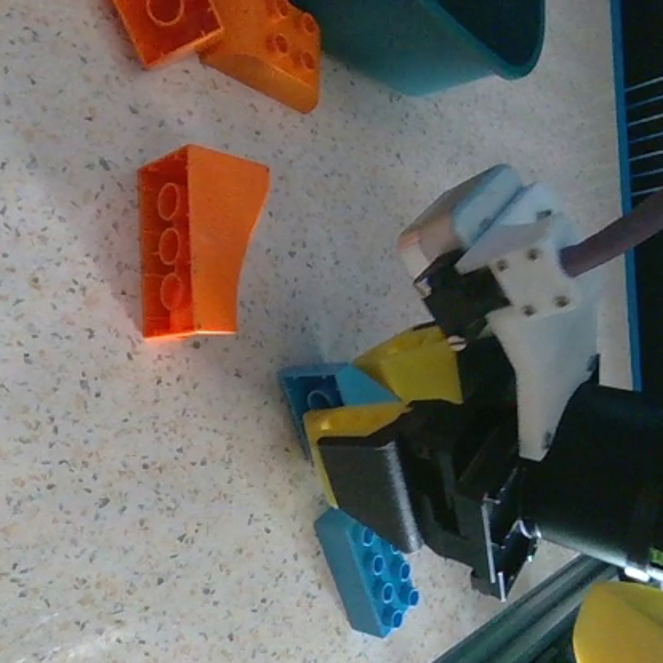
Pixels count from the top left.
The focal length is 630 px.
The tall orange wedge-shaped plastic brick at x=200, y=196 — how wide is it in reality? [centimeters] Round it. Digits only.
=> 4
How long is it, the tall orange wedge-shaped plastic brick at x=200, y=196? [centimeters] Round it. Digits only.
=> 6
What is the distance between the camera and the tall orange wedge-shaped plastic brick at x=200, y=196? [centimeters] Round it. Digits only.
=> 21
